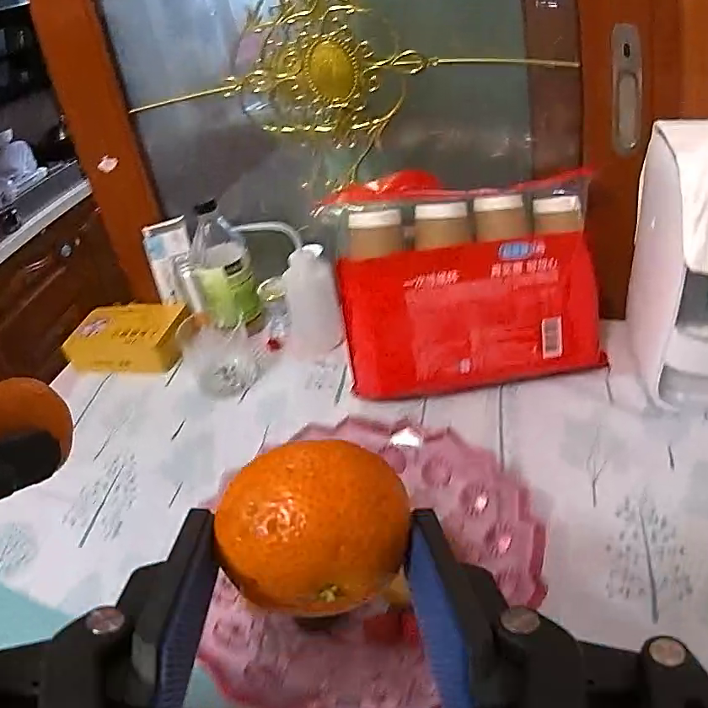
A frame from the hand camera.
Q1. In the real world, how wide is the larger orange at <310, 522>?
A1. 4.2 centimeters, roughly.

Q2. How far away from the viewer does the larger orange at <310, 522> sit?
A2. I'd say 10.0 centimeters.

